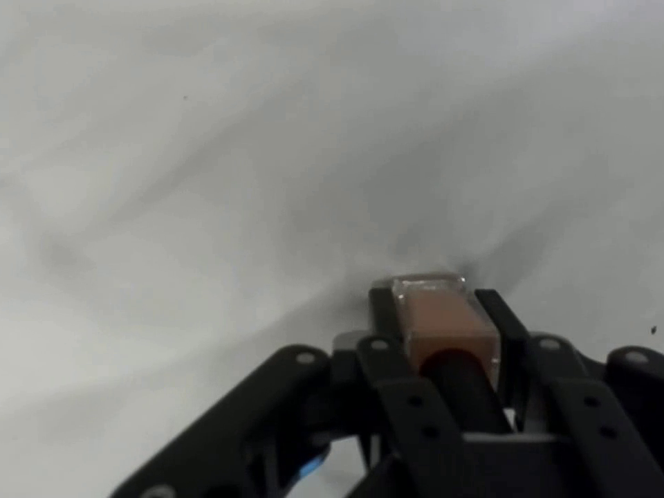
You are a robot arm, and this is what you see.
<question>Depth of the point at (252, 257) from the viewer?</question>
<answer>17.6 centimeters</answer>
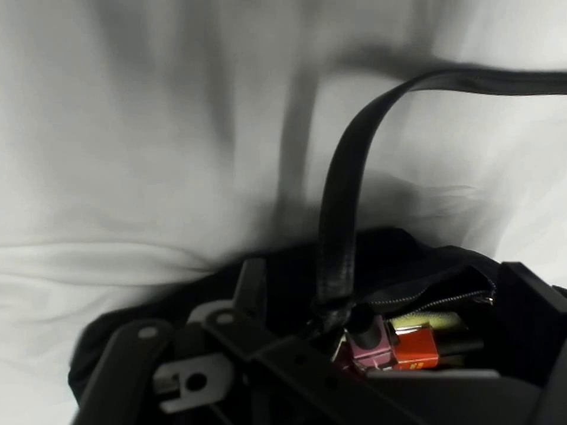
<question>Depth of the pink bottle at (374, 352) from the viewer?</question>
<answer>26.5 centimeters</answer>
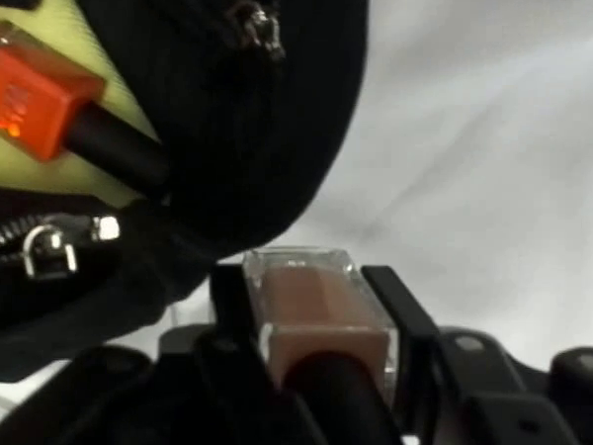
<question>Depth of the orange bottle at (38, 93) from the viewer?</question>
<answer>21.4 centimeters</answer>
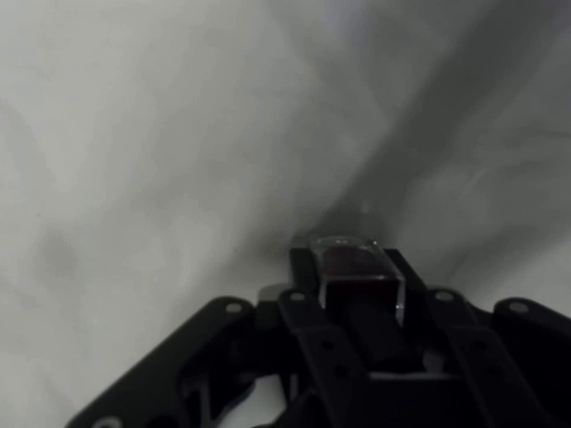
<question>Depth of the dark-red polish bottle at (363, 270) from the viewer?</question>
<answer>14.2 centimeters</answer>
